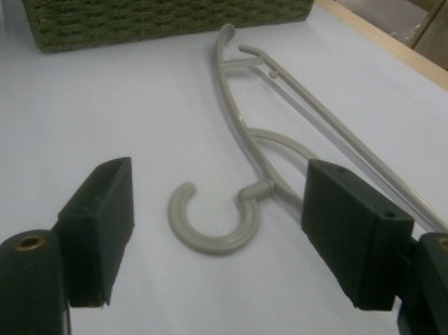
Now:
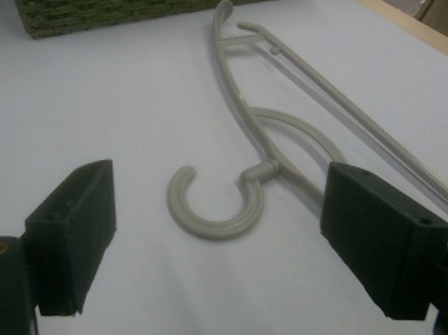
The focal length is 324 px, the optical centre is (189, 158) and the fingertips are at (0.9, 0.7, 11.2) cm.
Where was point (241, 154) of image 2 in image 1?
[238, 173]
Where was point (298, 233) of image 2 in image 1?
[291, 249]
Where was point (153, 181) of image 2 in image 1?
[155, 196]
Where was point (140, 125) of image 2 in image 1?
[143, 141]
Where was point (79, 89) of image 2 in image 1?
[86, 104]
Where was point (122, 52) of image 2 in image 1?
[128, 70]
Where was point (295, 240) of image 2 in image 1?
[288, 257]
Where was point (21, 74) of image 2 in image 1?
[32, 88]
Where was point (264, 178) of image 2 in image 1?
[260, 196]
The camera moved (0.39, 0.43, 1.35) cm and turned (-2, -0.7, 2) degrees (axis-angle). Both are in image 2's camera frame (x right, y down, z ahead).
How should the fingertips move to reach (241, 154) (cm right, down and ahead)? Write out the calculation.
Same point in image 1: (238, 173)
Lens distortion: small
Corrected for the turn = (238, 173) rotated by (2, 0.7, -2) degrees = (242, 160)
Disparity in y = 160 - 154 = 6 px, too small to triangulate
Depth ≈ 25.2 cm
Right of the camera = (x - centre x) · depth / focal length = (241 - 189) · 25.2 / 324 = 4.0 cm
Down from the camera = (y - centre y) · depth / focal length = (154 - 158) · 25.2 / 324 = -0.3 cm
Offset = (right, down, depth) - fingertips = (4.0, -0.3, 25.2) - (0.9, 0.7, 11.2) = (3.1, -1.0, 14.0) cm
Would closing now pinch that exact spot? no
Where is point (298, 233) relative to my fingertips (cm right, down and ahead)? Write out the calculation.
Same point in image 1: (291, 249)
Lens distortion: small
Corrected for the turn = (291, 249) rotated by (2, 0.7, -2) degrees = (297, 234)
Disparity in x = 297 - 298 = -1 px, too small to triangulate
Depth ≈ 21.1 cm
Right of the camera = (x - centre x) · depth / focal length = (298 - 189) · 21.1 / 324 = 7.1 cm
Down from the camera = (y - centre y) · depth / focal length = (233 - 158) · 21.1 / 324 = 4.9 cm
Offset = (right, down, depth) - fingertips = (7.1, 4.9, 21.1) - (0.9, 0.7, 11.2) = (6.2, 4.2, 9.9) cm
Would closing now pinch that exact spot? no
